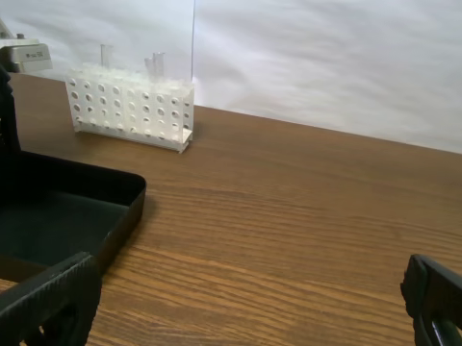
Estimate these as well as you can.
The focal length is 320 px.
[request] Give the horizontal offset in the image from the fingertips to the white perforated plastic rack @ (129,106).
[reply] left 186mm
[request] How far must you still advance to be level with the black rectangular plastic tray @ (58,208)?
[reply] ~214mm
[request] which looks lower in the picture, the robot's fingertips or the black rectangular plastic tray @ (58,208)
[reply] the robot's fingertips
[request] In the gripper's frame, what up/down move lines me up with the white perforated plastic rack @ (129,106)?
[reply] down 55mm
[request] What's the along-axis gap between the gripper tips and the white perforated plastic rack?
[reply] ~381mm
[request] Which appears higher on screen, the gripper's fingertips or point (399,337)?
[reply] the gripper's fingertips
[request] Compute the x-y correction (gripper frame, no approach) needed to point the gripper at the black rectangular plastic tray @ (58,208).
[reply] left 219mm, then down 124mm
